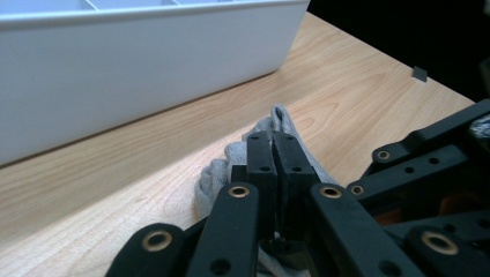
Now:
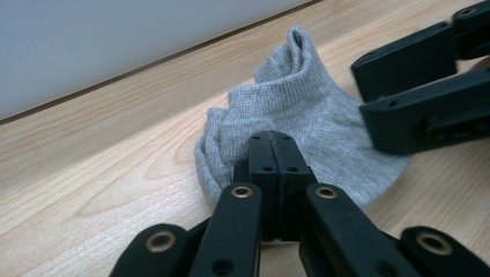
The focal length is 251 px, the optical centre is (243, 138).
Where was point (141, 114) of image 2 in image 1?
[125, 170]
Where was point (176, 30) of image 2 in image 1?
[158, 95]
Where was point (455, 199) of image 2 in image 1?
hidden
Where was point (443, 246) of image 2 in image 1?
on the gripper
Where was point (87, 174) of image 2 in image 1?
[74, 232]
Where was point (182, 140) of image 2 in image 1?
[167, 194]
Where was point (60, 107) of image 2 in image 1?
[35, 162]
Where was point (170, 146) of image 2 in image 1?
[157, 200]
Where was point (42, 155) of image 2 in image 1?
[17, 214]
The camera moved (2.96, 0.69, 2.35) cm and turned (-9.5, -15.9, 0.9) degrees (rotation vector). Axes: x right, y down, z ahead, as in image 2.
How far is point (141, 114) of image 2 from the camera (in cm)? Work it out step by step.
Match in image 1: (125, 170)
Lens distortion: small
Without the rotation = (125, 170) rotated by (9.5, 15.9, -0.9) degrees = (203, 128)
Shift in x = 203 - 141 = 62 px
Pixels from centre = 203 - 243 = -40 px
Depth = (focal length * move right - pixels from centre * move ahead) / shift = (251 * 2.96 - (-40) * 2.35) / 62 = (742.96 - (-94)) / 62 = 836.96 / 62 = 13.5 cm
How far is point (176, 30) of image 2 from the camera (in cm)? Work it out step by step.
Match in image 1: (158, 95)
Lens distortion: small
Without the rotation = (158, 95) rotated by (9.5, 15.9, -0.9) degrees = (228, 55)
Shift in x = 228 - 176 = 52 px
Pixels from centre = 228 - 243 = -15 px
Depth = (focal length * move right - pixels from centre * move ahead) / shift = (251 * 2.96 - (-15) * 2.35) / 52 = (742.96 - (-35.25)) / 52 = 778.21 / 52 = 15.0 cm
